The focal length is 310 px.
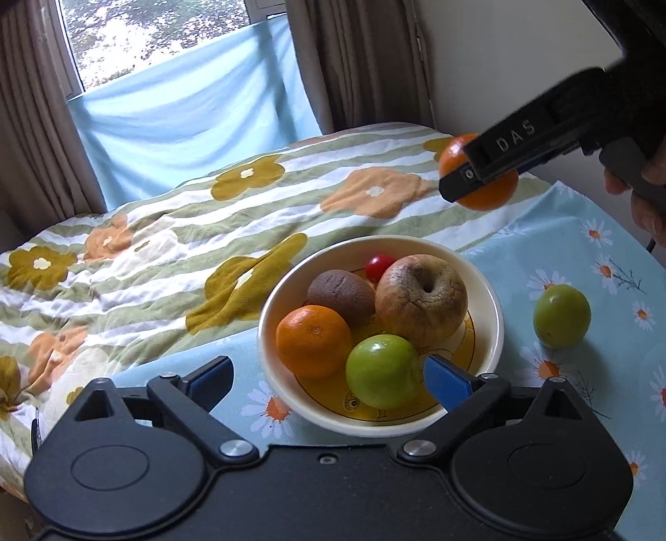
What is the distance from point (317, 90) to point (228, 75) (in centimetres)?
42.1

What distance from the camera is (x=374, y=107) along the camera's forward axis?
4.177 feet

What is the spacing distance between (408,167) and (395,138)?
26.5 cm

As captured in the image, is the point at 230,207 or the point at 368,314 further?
the point at 230,207

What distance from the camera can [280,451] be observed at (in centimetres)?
6.2

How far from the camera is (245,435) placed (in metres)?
0.225

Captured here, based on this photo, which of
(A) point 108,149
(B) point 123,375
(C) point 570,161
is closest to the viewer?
(B) point 123,375

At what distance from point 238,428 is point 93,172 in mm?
1552

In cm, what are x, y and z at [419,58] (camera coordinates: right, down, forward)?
(41.1, -103.2, 105.9)

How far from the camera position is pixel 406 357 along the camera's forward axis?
7.66 inches

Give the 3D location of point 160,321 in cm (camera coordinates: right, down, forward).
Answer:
(-37.1, 7.4, 61.8)

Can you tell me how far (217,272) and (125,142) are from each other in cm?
105.8

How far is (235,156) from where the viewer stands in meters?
1.361

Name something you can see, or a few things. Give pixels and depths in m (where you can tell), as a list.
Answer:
- wrinkled apple (420, 300): 0.207 m
- blue daisy tablecloth (582, 258): 0.278 m
- brown kiwi (340, 296): 0.256 m
- green apple (383, 371): 0.191 m
- cream bowl (498, 322): 0.213 m
- cherry tomato (378, 266)

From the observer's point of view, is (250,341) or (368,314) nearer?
(368,314)

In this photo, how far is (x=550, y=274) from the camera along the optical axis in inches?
10.82

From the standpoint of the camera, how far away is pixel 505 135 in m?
0.102

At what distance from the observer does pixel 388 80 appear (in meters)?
1.187
